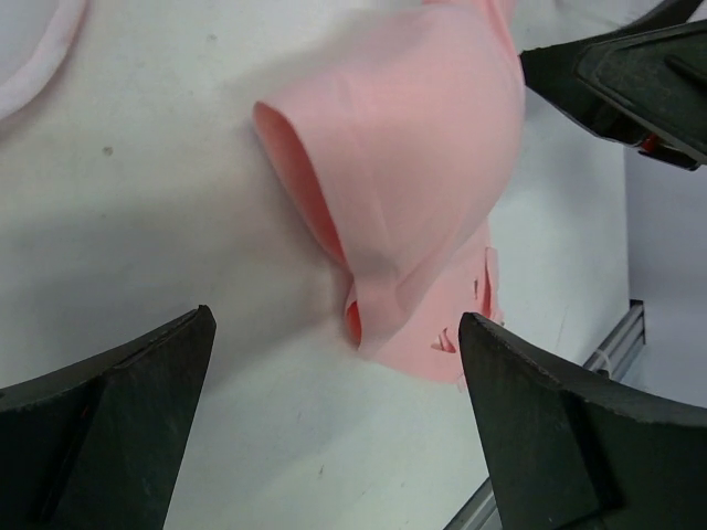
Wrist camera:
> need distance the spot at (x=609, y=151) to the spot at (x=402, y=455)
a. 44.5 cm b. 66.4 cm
a
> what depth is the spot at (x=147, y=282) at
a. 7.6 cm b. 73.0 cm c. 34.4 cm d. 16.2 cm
d
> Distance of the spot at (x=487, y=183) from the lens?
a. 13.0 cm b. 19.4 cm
b
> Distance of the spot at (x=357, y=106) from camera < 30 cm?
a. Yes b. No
a
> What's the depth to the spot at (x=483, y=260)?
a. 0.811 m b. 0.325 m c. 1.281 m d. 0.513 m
b
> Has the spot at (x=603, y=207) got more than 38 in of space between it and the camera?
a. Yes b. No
b
